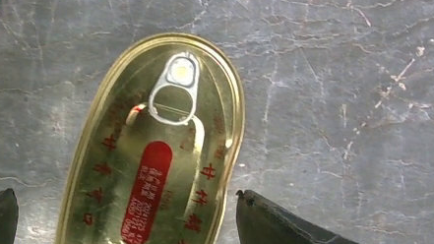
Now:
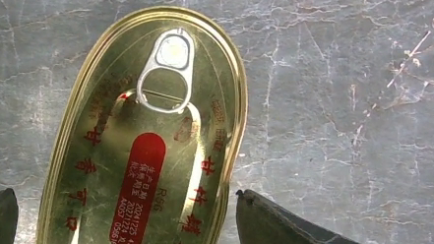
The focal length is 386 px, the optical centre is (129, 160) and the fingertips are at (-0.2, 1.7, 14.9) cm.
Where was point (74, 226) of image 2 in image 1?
[89, 221]
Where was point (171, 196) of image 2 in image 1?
[176, 197]
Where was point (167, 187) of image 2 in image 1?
[173, 189]
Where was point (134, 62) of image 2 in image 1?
[147, 80]
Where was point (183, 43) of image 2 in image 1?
[190, 65]
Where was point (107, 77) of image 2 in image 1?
[123, 92]
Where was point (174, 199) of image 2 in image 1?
[178, 200]
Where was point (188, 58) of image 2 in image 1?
[194, 77]
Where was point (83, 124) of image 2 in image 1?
[101, 132]
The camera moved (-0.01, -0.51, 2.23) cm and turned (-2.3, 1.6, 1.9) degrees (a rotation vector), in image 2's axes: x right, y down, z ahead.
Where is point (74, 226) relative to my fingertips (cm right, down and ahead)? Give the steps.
Match in image 1: (89, 221)
Lens distortion: small
Corrected for the turn = (89, 221) rotated by (2.3, -1.6, -1.9) degrees = (80, 207)
Disparity in y = 207 - 226 = -19 px
Pixels from centre = 207 - 160 = 47 px
Depth = (focal length * move down - pixels from centre * move ahead) / disparity = (386 * (-0.51) - 47 * 2.23) / (-19) = (-196.86 - 104.81) / (-19) = -301.67 / (-19) = 15.9 cm
Right of the camera = (x - centre x) * depth / focal length = (74 - 129) * 15.9 / 386 = -2.3 cm
Down from the camera = (y - centre y) * depth / focal length = (226 - 160) * 15.9 / 386 = 2.7 cm
Offset = (right, down, depth) - fingertips = (-2.3, 2.7, 15.9) - (-0.2, 1.7, 14.9) = (-2.1, 1.0, 1.0) cm
Between the fingers? maybe
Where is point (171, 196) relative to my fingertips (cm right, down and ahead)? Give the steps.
Match in image 1: (176, 197)
Lens distortion: small
Corrected for the turn = (176, 197) rotated by (2.3, -1.6, -1.9) degrees = (166, 180)
Disparity in y = 180 - 196 = -16 px
Pixels from centre = 180 - 160 = 20 px
Depth = (focal length * move down - pixels from centre * move ahead) / disparity = (386 * (-0.51) - 20 * 2.23) / (-16) = (-196.86 - 44.6) / (-16) = -241.46 / (-16) = 15.1 cm
Right of the camera = (x - centre x) * depth / focal length = (171 - 129) * 15.1 / 386 = 1.6 cm
Down from the camera = (y - centre y) * depth / focal length = (196 - 160) * 15.1 / 386 = 1.4 cm
Offset = (right, down, depth) - fingertips = (1.6, 1.4, 15.1) - (-0.2, 1.7, 14.9) = (1.8, -0.3, 0.2) cm
Between the fingers? yes
